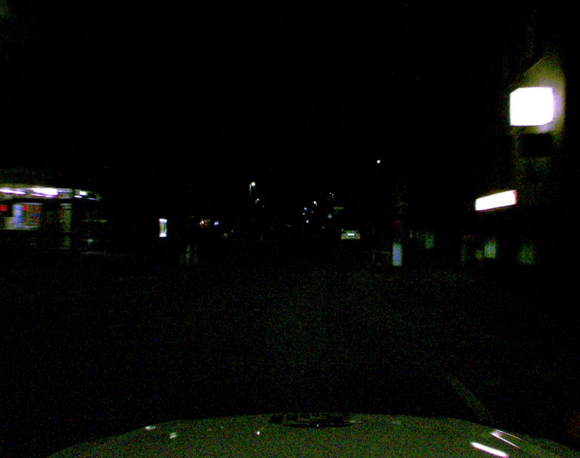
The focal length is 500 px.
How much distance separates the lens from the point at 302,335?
7.10 m

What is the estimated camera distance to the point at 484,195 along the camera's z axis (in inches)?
654

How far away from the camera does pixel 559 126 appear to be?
10.9 m

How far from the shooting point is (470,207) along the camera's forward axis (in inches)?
724

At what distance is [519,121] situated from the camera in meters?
13.4

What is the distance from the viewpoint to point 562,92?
1091 centimetres

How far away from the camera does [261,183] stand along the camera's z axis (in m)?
43.9
